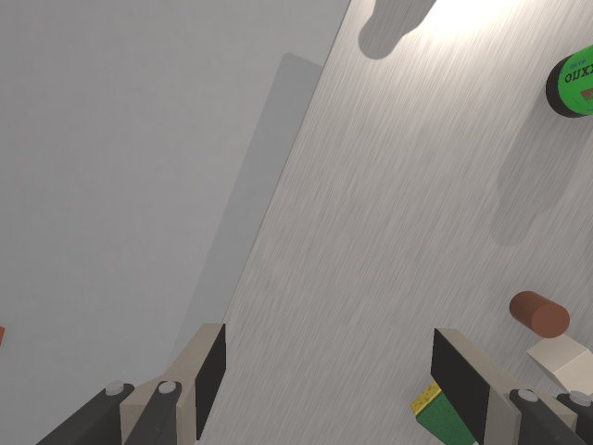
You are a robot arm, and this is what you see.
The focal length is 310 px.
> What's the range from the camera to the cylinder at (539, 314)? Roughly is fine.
The camera is 11 inches from the cylinder at (539, 314).
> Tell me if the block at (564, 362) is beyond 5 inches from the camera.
yes
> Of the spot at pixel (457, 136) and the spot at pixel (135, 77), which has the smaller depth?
That would be the spot at pixel (457, 136).
